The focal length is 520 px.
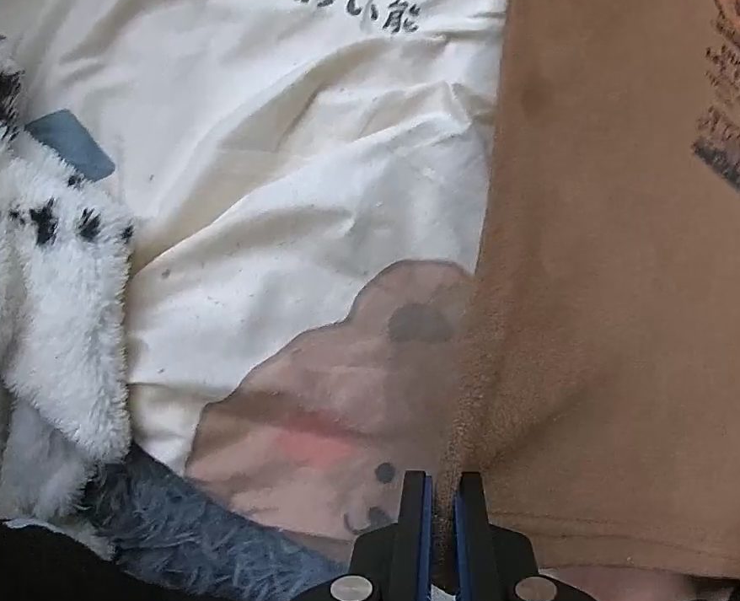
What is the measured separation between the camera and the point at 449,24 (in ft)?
0.806

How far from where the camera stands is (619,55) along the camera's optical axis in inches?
9.87

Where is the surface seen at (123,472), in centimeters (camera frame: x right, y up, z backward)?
(-12.2, -7.9, -22.3)

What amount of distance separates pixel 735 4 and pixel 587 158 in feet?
0.720

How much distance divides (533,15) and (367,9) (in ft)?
0.278

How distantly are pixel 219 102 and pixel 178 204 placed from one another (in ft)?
0.166

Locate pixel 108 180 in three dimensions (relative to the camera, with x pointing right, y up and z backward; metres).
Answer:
(-0.120, 0.056, -0.212)

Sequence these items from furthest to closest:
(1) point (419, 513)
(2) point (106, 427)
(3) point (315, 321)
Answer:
(3) point (315, 321), (2) point (106, 427), (1) point (419, 513)

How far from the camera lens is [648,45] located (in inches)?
10.05

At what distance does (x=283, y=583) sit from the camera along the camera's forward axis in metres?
0.246

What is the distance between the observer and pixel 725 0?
27.1cm

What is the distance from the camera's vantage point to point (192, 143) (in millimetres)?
218

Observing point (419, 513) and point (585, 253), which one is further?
point (585, 253)

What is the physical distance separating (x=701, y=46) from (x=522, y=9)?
0.474 feet

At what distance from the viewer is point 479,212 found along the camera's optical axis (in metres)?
0.250

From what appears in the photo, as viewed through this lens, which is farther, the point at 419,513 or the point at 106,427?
the point at 106,427

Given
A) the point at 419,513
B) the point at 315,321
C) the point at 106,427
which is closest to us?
the point at 419,513

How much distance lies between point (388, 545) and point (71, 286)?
0.504 feet

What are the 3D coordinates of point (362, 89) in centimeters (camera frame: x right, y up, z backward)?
(-0.6, 10.1, -23.6)

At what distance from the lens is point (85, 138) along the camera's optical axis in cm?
20.5

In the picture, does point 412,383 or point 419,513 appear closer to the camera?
point 419,513

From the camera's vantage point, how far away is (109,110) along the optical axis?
208 mm

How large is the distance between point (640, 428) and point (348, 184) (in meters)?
0.195
